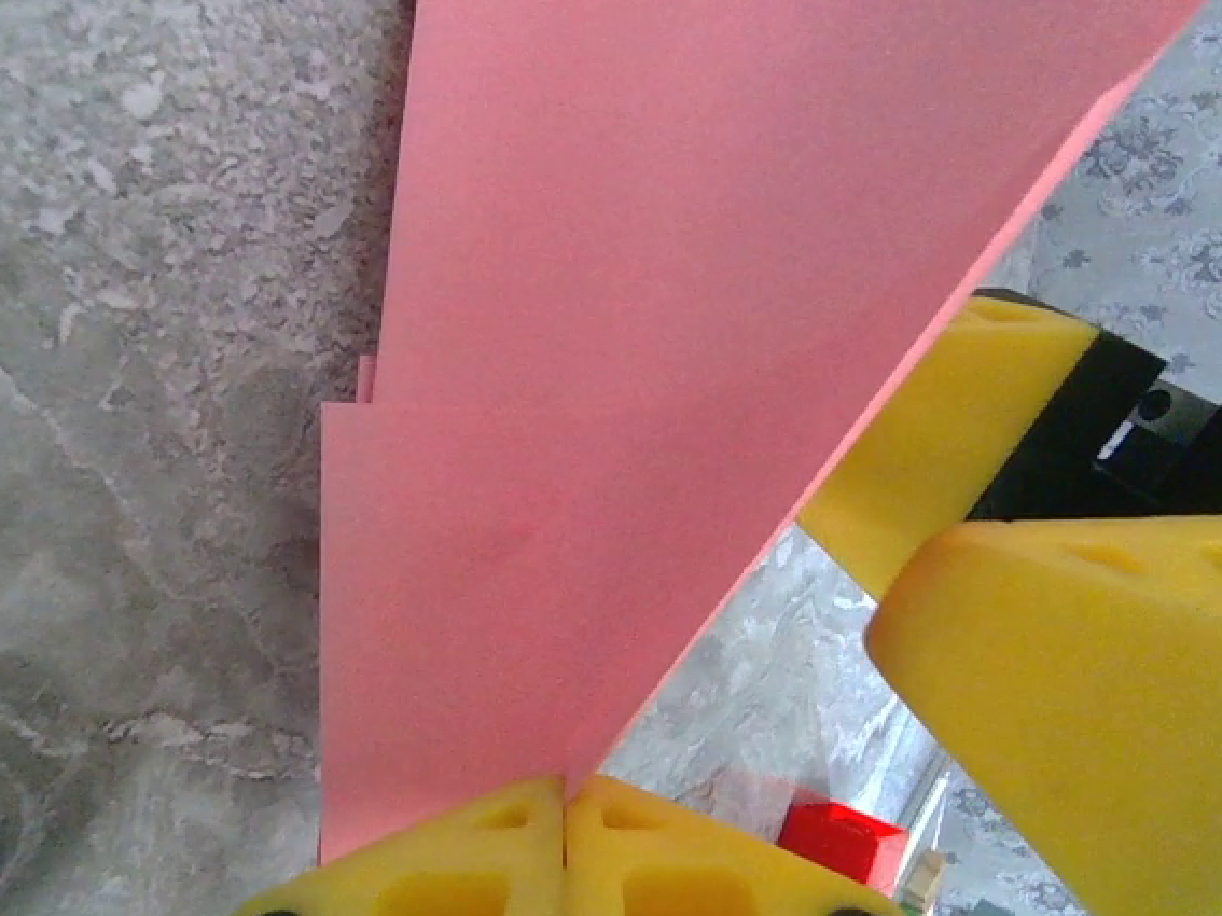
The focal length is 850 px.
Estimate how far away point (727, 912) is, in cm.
7.0
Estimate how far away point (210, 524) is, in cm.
9.0
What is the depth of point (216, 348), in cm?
8.6
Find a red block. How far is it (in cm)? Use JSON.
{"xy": [835, 837], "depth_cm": 29.0}
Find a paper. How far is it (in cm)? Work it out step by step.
Pixel: (692, 214)
Edge pixels: (403, 136), (824, 469)
Apparent span = sqrt((824 - 403)^2 + (469 - 136)^2) = 537 px
True span ≈ 5.8 cm
Depth = focal length * true span / apparent span = 850 * 5.8 / 537 = 9.2 cm
